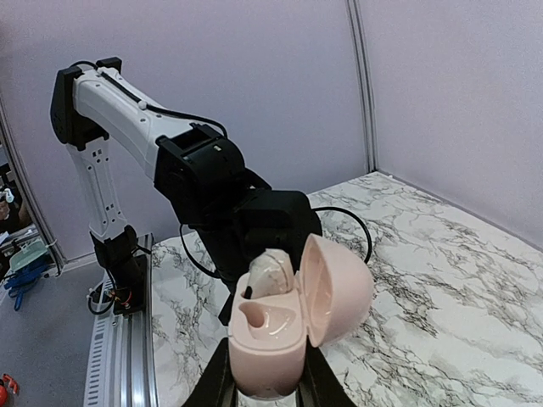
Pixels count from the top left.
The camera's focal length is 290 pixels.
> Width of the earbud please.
approximately 1.3 cm
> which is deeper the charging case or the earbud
the earbud
